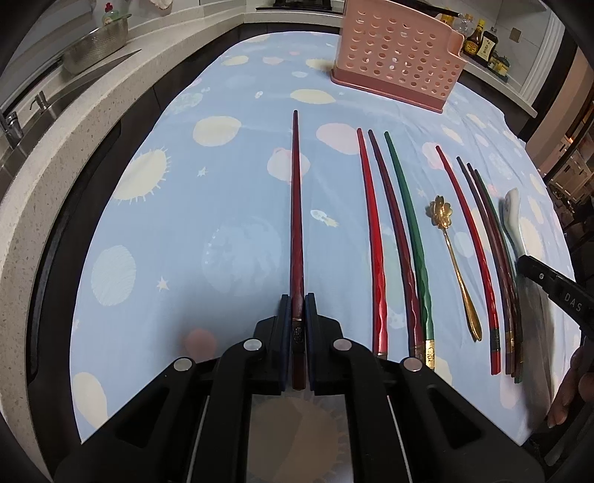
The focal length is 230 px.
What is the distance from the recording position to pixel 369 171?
0.179 m

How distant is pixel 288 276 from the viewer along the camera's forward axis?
0.137 m

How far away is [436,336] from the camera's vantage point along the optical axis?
123mm

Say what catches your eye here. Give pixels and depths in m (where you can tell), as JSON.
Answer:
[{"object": "gold flower-shaped spoon", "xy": [450, 256], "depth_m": 0.151}, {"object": "dark red chopstick", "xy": [296, 207], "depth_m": 0.159}, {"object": "pink perforated utensil holder", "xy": [397, 55], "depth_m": 0.203}, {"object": "sink", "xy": [68, 91]}]

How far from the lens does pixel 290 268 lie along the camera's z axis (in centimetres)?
13.9

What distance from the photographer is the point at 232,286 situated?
13.2 centimetres

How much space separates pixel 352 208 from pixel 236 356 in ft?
0.417

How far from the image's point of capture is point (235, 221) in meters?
0.151

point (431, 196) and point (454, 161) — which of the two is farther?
point (454, 161)

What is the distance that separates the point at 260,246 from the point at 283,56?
1.175 feet

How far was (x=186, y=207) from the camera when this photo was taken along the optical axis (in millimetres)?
154

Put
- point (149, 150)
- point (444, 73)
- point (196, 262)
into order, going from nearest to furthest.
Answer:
point (196, 262) < point (149, 150) < point (444, 73)

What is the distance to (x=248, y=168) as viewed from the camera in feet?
0.570

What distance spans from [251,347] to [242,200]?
0.359 feet

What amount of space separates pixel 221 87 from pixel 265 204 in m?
0.206

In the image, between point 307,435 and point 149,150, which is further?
point 149,150

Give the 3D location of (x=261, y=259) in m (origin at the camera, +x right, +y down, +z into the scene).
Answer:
(-0.022, 0.012, 0.140)

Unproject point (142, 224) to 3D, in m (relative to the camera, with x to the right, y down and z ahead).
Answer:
(-0.120, -0.013, 0.146)
